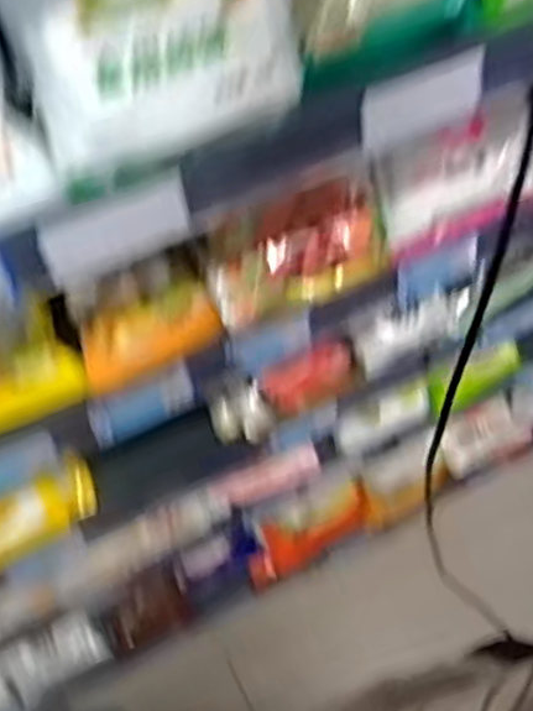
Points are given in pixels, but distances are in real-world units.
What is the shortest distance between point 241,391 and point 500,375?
43.2cm

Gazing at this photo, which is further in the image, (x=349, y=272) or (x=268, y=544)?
(x=268, y=544)

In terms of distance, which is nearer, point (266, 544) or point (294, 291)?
point (294, 291)

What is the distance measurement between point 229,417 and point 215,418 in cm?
1.6

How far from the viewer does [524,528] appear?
1346 mm

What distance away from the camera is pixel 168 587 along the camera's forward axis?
1254mm

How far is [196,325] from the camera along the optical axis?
697 millimetres

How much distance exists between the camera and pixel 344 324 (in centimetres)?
89.9

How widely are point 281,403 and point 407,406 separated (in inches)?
14.22

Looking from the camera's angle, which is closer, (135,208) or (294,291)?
(135,208)

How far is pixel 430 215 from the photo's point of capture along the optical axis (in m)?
0.737

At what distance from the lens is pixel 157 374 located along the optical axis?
69.1 centimetres

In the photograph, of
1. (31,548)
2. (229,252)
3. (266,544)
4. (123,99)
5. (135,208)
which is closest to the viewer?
(123,99)

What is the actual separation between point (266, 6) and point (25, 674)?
1034mm

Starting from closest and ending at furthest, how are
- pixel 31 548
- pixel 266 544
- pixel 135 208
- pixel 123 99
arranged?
pixel 123 99, pixel 135 208, pixel 31 548, pixel 266 544

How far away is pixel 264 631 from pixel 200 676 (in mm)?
128

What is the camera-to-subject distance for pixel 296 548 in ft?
4.271

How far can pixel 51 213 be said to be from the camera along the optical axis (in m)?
0.480

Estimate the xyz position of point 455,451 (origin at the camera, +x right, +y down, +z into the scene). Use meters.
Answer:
(0.307, 0.157, 1.363)

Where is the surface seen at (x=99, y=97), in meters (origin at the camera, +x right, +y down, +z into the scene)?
(-0.084, -0.129, 0.446)

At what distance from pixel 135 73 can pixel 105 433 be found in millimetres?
321

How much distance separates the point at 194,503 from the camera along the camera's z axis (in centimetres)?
106.1

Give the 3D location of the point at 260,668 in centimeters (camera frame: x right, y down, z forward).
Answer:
(-1.1, 52.5, 138.3)
